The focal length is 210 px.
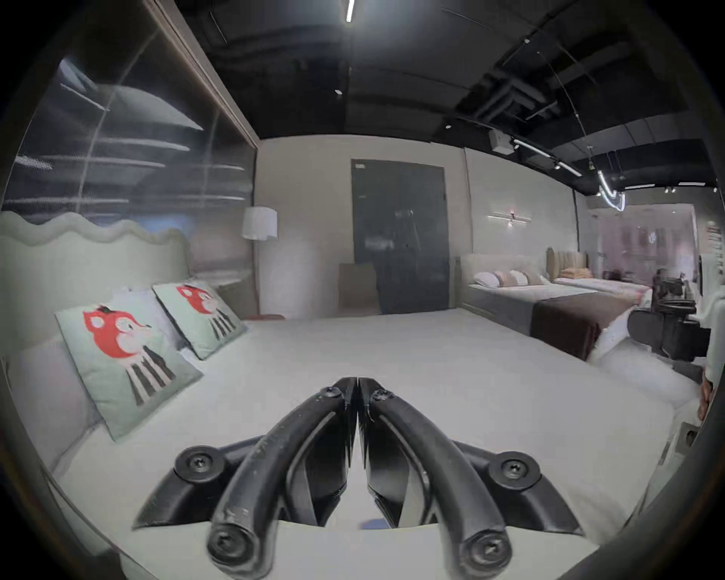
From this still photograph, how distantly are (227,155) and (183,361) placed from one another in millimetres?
2263

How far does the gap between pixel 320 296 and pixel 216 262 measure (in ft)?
4.72

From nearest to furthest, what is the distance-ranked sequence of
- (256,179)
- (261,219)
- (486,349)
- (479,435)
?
(479,435) → (486,349) → (261,219) → (256,179)

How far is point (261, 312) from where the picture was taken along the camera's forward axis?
8.969 ft

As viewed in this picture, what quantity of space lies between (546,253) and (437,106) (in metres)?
3.53

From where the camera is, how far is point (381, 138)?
8.906 ft

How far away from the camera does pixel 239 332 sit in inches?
39.42

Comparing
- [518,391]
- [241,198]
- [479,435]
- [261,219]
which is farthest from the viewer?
[241,198]

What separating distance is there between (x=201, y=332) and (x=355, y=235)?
93.61 inches

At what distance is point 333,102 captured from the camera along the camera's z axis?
2.51 meters

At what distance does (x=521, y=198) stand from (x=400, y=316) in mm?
3801

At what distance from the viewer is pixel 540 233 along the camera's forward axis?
10.707 ft

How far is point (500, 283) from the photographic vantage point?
2.56 meters

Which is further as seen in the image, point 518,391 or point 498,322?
point 498,322

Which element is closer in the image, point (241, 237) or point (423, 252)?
point (241, 237)

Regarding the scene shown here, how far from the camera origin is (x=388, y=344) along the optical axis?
91.4cm

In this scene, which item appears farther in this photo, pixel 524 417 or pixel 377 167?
pixel 377 167

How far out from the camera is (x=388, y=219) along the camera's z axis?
114.16 inches

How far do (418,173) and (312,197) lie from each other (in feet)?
5.30

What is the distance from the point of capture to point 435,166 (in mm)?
2887

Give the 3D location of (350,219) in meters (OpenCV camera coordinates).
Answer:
(-0.165, -0.948, 2.824)

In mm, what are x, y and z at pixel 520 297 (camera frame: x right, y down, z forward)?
(1627, 81, 1838)

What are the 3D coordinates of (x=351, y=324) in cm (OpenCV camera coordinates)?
(-6.6, 20.1, 120.7)
